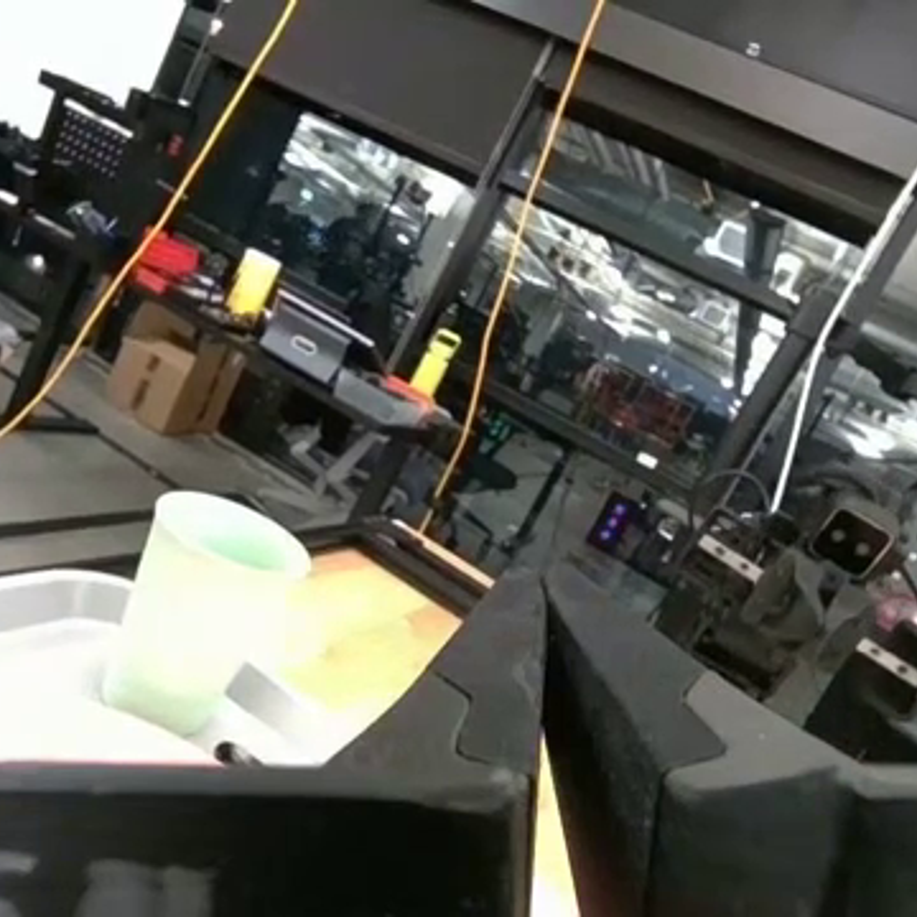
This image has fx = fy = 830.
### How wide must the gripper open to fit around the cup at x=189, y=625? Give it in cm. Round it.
6 cm

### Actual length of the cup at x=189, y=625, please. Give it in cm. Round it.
12 cm

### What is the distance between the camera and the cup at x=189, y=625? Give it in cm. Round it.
40 cm

